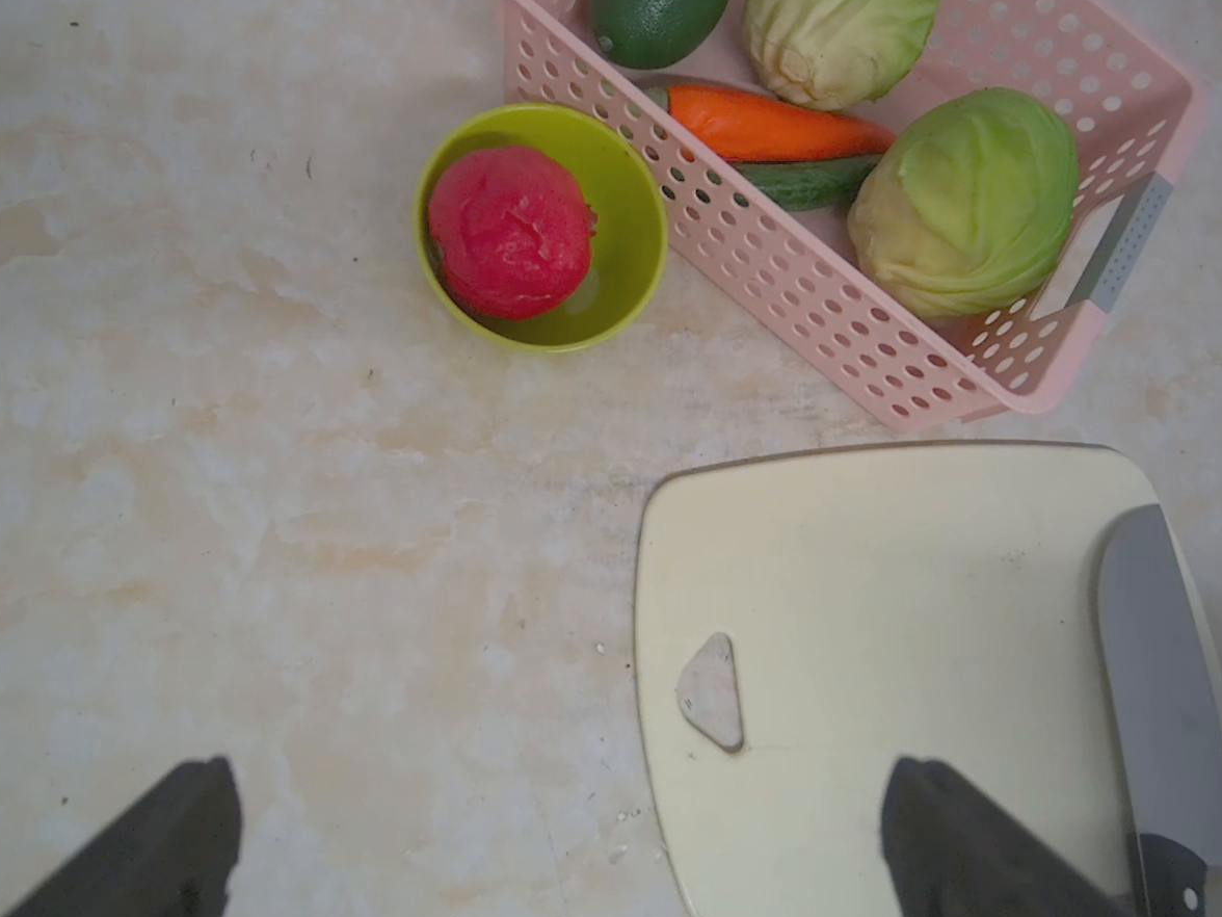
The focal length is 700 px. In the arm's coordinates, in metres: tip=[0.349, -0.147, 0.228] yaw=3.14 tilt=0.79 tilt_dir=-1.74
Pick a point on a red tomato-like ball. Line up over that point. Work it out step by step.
Red tomato-like ball: pixel (506, 207)
Going straight down, the gripper lands at: (459, 669)
Error right in the image ~ 0.011 m
Error up in the image ~ 0.165 m
Image right, in the arm's axes = (cos(yaw), sin(yaw)) = (cos(3.14), sin(3.14)) = (-1.000, 0.002)
Image up, in the arm's axes = (-sin(yaw), cos(yaw)) = (-0.002, -1.000)
Move = error right * image right + error up * image up = 0.011 * (-1.000, 0.002) + 0.165 * (-0.002, -1.000) = (-0.011, -0.165) m
New position = tip + move = (0.349, -0.147) + (-0.011, -0.165) = (0.338, -0.312) m
Distance to move = sqrt((-0.011)**2 + (-0.165)**2) = 0.165 m
Lined up to begin with (within 0.02 m)? 0.165 >= 0.02, so no
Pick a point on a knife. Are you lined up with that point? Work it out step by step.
Knife: pixel (1157, 666)
Going straight down, the gripper lands at: (459, 669)
Error right in the image ~ 0.334 m
Error up in the image ~ -0.003 m
Image right, in the arm's axes = (cos(yaw), sin(yaw)) = (cos(3.14), sin(3.14)) = (-1.000, 0.002)
Image up, in the arm's axes = (-sin(yaw), cos(yaw)) = (-0.002, -1.000)
Move = error right * image right + error up * image up = 0.334 * (-1.000, 0.002) + (-0.003) * (-0.002, -1.000) = (-0.334, 0.004) m
New position = tip + move = (0.349, -0.147) + (-0.334, 0.004) = (0.015, -0.143) m
Distance to move = sqrt((-0.334)**2 + 0.004**2) = 0.334 m
Lined up (within 0.02 m)? 0.334 >= 0.02, so no
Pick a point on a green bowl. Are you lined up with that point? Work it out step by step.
Green bowl: pixel (631, 241)
Going straight down, the gripper lands at: (459, 669)
Error right in the image ~ 0.073 m
Error up in the image ~ 0.173 m
Image right, in the arm's axes = (cos(yaw), sin(yaw)) = (cos(3.14), sin(3.14)) = (-1.000, 0.002)
Image up, in the arm's axes = (-sin(yaw), cos(yaw)) = (-0.002, -1.000)
Move = error right * image right + error up * image up = 0.073 * (-1.000, 0.002) + 0.173 * (-0.002, -1.000) = (-0.073, -0.173) m
New position = tip + move = (0.349, -0.147) + (-0.073, -0.173) = (0.276, -0.320) m
Distance to move = sqrt((-0.073)**2 + (-0.173)**2) = 0.188 m
Lined up (within 0.02 m)? 0.188 >= 0.02, so no
